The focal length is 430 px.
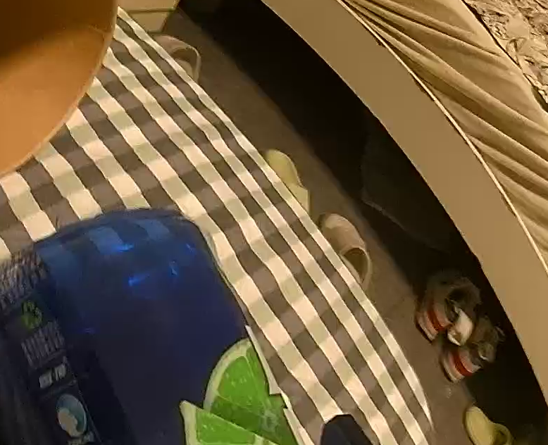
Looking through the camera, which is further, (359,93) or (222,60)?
(222,60)

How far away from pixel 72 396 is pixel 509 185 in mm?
917

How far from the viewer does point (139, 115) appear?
7.36 inches

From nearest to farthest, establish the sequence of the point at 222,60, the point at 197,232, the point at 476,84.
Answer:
the point at 197,232, the point at 476,84, the point at 222,60

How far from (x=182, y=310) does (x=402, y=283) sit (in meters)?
1.093

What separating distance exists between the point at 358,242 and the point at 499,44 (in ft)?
1.886

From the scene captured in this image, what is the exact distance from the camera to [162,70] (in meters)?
0.213

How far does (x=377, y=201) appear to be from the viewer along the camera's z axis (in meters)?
1.187

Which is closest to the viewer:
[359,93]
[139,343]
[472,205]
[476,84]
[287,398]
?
[139,343]

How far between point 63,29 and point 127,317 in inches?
5.39

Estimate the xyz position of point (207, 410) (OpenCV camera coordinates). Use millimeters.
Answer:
(-11, 34, 72)

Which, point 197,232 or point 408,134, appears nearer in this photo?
point 197,232

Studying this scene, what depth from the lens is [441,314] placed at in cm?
101.7

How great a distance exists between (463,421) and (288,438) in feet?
3.752

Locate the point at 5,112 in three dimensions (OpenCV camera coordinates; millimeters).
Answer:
(-103, -49, 146)

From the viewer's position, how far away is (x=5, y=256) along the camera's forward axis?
124 mm

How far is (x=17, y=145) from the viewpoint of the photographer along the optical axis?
0.143 meters

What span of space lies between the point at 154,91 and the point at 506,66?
80.6cm

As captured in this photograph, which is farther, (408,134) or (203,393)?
(408,134)

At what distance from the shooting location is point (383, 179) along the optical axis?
3.950ft

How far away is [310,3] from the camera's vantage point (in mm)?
925

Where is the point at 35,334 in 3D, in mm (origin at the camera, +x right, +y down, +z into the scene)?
(-44, 20, 70)

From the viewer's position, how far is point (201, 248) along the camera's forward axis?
9.5 centimetres
